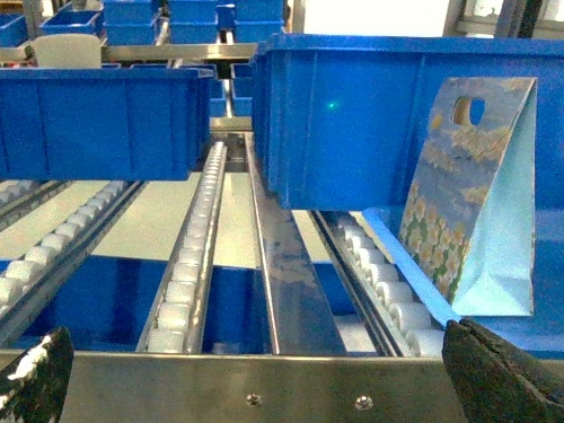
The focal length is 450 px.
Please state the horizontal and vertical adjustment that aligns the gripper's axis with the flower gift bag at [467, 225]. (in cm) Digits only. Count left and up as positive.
(-15.0, -7.2)
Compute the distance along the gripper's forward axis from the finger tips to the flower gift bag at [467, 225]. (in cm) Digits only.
17.9
